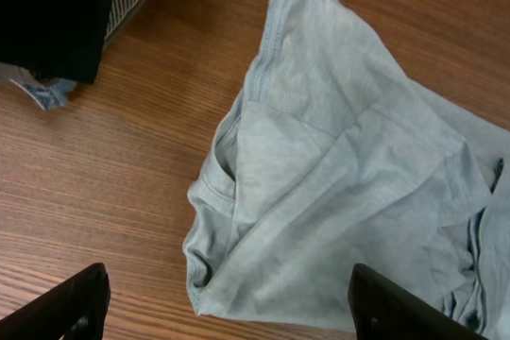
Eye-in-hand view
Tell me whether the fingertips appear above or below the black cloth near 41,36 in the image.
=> Below.
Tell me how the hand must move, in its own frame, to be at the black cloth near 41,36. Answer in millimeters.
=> left by 68, then up by 68, then forward by 48
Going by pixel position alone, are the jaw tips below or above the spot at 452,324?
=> Above.
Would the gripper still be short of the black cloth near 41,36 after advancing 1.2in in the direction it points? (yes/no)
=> Yes.
